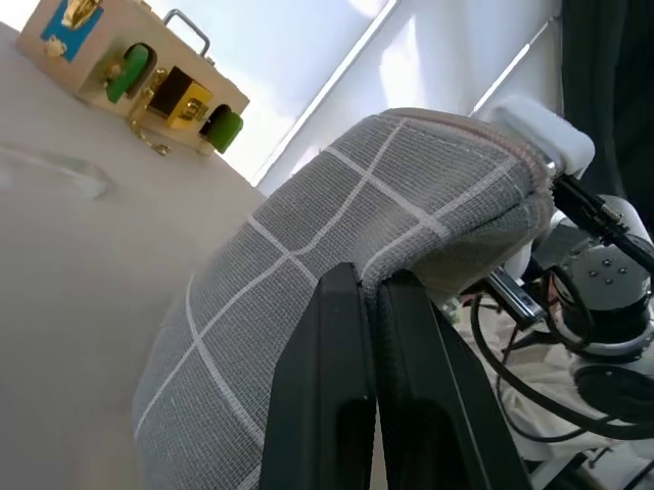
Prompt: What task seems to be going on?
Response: A robot gripper seems to be grasping or moving a piece of grey checked fabric.

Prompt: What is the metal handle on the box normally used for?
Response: It is normally used for lifting or carrying the box.

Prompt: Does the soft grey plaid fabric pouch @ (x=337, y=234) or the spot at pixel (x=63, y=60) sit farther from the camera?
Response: the spot at pixel (x=63, y=60)

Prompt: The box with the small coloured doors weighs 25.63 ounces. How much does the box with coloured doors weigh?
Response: 25.63 ounces

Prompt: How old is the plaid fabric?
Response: I can't tell its age from the photo.

